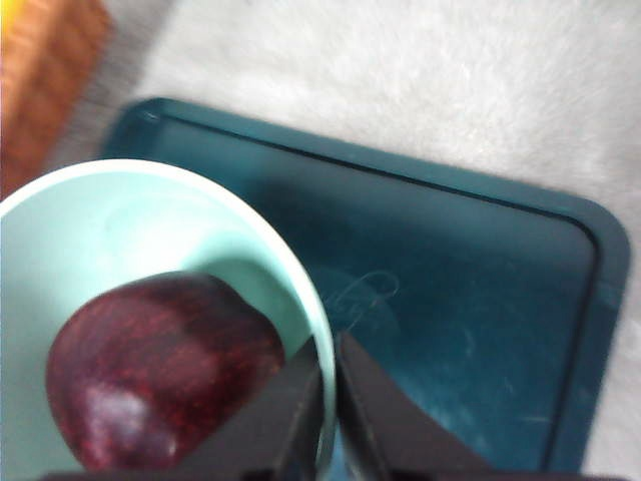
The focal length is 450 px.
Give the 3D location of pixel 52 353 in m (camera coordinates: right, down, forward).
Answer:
(-0.072, 0.030, 0.119)

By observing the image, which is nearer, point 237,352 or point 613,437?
point 237,352

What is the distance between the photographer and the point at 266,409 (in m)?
0.08

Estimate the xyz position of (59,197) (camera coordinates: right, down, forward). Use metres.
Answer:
(-0.075, -0.012, 0.127)

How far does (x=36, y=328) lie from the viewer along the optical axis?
14.5 cm

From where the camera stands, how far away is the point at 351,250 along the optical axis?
21.7cm

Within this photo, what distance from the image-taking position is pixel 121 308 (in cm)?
11.6

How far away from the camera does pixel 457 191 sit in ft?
0.69

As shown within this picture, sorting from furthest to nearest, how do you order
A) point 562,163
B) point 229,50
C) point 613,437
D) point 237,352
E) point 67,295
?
point 229,50, point 562,163, point 613,437, point 67,295, point 237,352

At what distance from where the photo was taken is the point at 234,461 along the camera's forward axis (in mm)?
68

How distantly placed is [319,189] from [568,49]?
0.14 metres

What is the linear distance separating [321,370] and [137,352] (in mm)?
45

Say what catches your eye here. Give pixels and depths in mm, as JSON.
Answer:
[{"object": "plum", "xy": [165, 372], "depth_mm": 108}]

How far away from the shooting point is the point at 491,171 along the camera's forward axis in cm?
21.5

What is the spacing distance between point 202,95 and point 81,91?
0.262ft

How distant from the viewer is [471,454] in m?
0.07

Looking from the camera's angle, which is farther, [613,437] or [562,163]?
[562,163]

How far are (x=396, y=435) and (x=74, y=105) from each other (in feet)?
0.92
